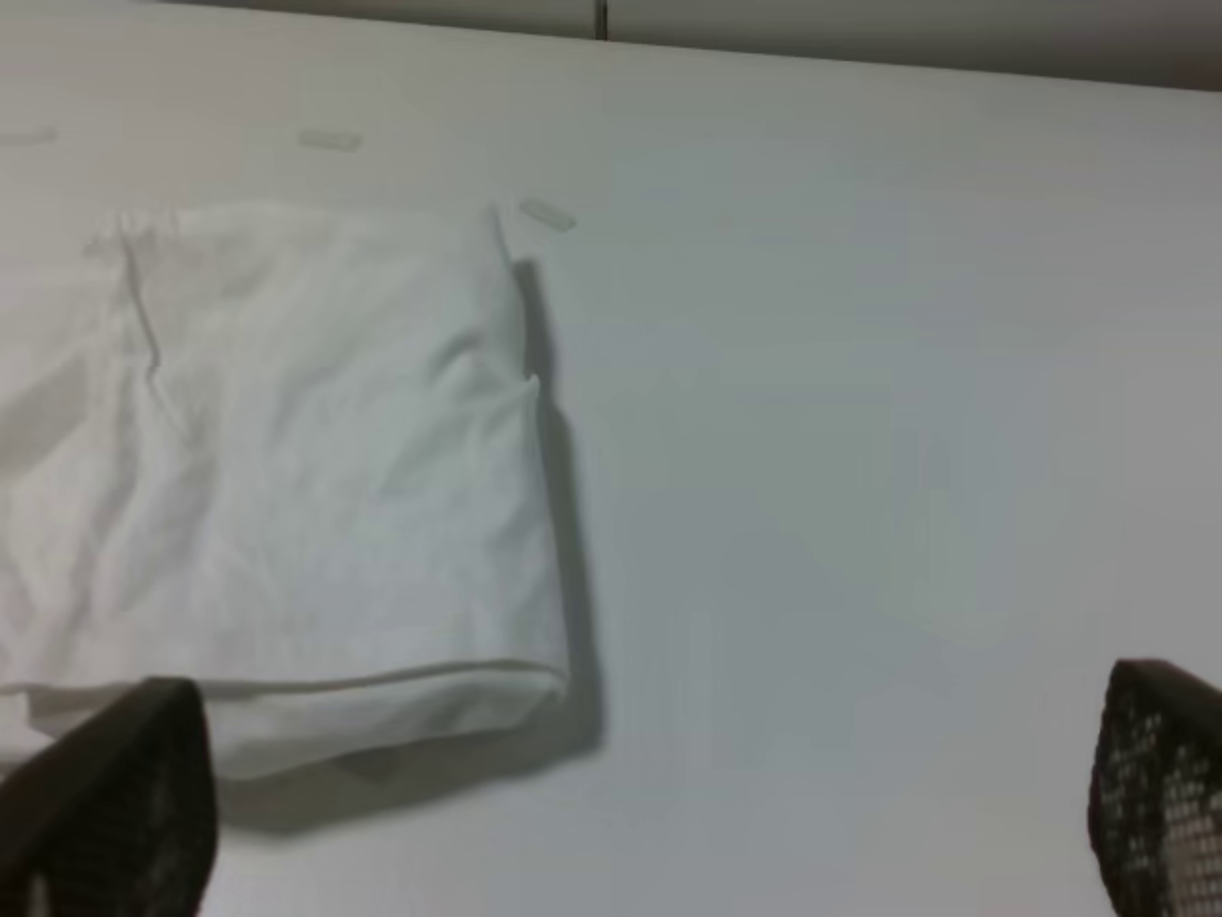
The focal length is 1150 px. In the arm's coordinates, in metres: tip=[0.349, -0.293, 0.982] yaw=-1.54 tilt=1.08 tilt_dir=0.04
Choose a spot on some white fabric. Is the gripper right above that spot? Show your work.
White fabric: pixel (273, 495)
Spot straight below the gripper: below the image
Error right in the image ≈ -0.128 m
Error up in the image ≈ 0.204 m
Image right, in the arm's axes = (cos(yaw), sin(yaw)) = (cos(-1.54), sin(-1.54)) = (0.031, -1.000)
Image up, in the arm's axes = (-sin(yaw), cos(yaw)) = (1.000, 0.031)
Move = error right × image right + error up × image up = -0.128 × (0.031, -1.000) + 0.204 × (1.000, 0.031) = (0.200, 0.134) m
Target = tip + move = (0.349, -0.293) + (0.200, 0.134) = (0.549, -0.159) m
Distance to move = √(0.200² + 0.134²) = 0.241 m
Lined up (within 0.02 m)? 0.241 ≥ 0.02, so no
